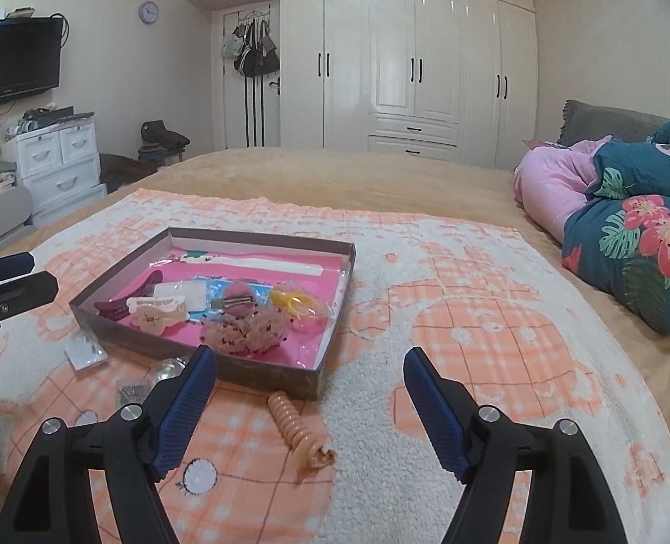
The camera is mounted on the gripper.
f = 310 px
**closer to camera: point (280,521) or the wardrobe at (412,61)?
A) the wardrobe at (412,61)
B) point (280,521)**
B

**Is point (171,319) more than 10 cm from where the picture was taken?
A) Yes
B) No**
A

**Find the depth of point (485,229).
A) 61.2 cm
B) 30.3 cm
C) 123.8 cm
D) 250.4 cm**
A

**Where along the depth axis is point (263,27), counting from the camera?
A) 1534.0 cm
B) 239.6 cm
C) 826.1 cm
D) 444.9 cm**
B

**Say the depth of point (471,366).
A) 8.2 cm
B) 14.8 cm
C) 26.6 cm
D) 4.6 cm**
C

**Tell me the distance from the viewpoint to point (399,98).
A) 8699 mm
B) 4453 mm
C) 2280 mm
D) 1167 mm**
C

